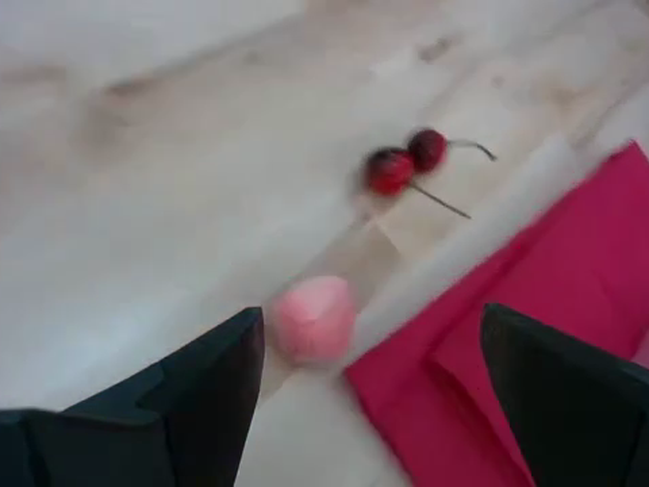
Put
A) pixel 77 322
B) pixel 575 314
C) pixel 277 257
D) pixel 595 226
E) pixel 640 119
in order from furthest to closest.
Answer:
1. pixel 640 119
2. pixel 595 226
3. pixel 575 314
4. pixel 277 257
5. pixel 77 322

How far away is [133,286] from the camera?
149 millimetres

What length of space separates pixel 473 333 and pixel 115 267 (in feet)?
0.45

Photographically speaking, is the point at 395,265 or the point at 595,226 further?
the point at 595,226

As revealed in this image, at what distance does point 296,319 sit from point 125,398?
85mm

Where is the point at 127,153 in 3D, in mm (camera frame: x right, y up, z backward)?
(-75, 34, -167)

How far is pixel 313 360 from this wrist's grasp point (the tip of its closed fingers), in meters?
0.05

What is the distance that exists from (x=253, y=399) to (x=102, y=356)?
68 mm

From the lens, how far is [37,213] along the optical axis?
14.7 centimetres

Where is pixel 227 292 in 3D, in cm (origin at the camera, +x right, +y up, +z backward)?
(-3.5, -1.8, -15.9)

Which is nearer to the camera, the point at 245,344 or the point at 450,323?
the point at 245,344

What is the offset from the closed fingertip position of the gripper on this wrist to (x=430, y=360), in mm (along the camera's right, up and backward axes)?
(29, -25, -58)

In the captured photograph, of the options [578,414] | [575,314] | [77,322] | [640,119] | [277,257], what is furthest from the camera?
[640,119]

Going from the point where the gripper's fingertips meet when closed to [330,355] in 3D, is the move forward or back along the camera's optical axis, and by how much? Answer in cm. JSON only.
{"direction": "forward", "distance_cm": 4.2}

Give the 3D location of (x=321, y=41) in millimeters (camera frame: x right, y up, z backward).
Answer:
(-2, 105, -228)

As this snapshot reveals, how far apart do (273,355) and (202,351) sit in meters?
0.08

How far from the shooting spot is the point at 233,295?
0.524 feet

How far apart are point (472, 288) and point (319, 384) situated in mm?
79

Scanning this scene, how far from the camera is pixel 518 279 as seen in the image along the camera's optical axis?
0.20 metres

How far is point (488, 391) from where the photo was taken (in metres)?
0.17

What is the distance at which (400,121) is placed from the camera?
22.6 centimetres

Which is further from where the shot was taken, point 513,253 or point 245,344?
point 513,253

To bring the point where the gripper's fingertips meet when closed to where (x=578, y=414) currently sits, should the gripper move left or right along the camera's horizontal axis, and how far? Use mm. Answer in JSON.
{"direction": "right", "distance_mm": 30}

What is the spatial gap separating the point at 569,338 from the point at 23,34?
0.693 ft

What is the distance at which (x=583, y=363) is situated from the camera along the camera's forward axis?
2.83 inches

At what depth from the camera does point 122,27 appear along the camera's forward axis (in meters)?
0.19

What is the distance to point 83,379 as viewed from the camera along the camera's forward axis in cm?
13.3
